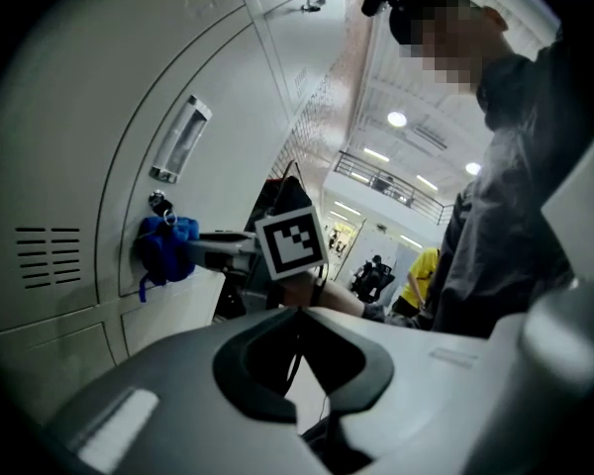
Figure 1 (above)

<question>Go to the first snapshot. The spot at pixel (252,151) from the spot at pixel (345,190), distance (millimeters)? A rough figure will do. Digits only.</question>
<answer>3802</answer>
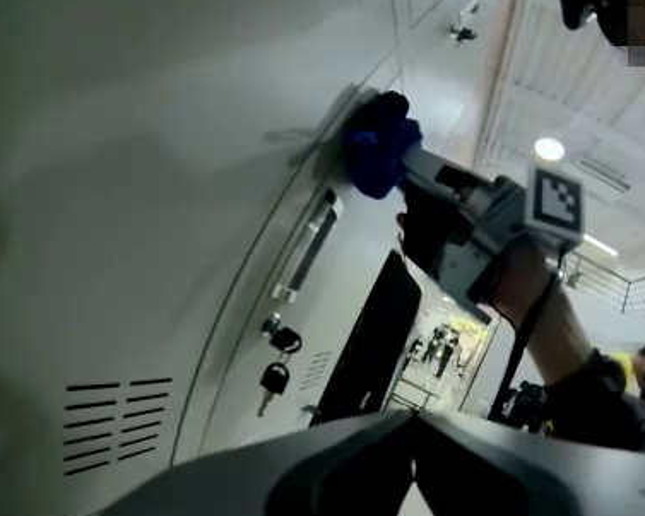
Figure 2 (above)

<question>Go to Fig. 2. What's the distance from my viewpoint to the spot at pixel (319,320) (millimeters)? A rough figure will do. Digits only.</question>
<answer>317</answer>
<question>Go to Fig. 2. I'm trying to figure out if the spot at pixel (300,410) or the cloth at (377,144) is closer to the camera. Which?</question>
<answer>cloth at (377,144)</answer>
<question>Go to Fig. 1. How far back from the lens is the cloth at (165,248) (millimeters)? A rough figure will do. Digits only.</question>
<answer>145</answer>
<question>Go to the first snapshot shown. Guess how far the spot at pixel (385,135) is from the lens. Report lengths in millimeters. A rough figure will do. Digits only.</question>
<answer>3358</answer>
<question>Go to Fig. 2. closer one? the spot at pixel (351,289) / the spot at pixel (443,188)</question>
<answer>spot at pixel (443,188)</answer>
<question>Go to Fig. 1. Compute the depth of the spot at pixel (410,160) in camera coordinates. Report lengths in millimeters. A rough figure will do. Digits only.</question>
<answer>3520</answer>
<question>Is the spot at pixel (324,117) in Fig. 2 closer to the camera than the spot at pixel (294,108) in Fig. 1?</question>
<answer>Yep.</answer>
